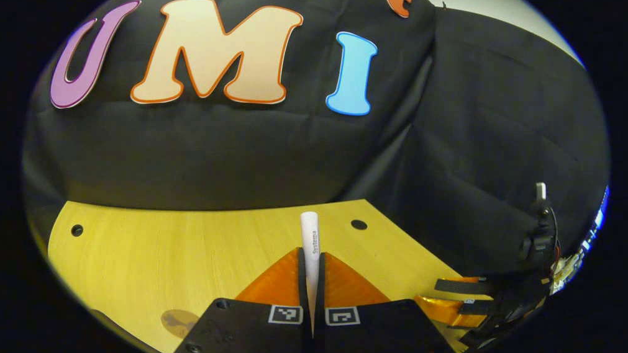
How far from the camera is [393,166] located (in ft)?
2.548

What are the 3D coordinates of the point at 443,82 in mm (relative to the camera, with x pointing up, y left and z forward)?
(434, -536, 607)

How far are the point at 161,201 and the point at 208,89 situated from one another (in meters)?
0.335

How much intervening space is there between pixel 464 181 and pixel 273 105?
75.3 cm

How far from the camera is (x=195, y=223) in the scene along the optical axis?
0.421 m

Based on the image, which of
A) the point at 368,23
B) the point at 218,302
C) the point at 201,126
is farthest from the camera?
the point at 368,23

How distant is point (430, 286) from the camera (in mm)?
374

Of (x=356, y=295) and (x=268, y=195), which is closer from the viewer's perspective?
(x=356, y=295)

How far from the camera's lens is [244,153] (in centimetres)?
46.6

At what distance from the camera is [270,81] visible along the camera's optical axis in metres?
0.405

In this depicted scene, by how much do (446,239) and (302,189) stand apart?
0.676m

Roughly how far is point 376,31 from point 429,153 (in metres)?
0.558

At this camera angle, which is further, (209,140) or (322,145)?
(322,145)

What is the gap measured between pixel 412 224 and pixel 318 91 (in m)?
0.730

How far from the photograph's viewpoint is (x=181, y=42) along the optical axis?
0.238 m

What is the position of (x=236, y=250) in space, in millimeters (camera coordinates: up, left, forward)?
(-184, 166, 380)

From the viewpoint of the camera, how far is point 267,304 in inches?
2.66

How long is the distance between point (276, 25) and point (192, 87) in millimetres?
251

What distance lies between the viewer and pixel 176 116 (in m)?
0.327

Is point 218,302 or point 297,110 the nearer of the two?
point 218,302

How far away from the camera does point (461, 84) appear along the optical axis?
1.816ft

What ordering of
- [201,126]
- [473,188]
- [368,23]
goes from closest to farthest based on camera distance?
1. [201,126]
2. [368,23]
3. [473,188]

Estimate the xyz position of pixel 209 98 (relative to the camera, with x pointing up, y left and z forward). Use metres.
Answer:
(0.186, 0.224, 0.350)
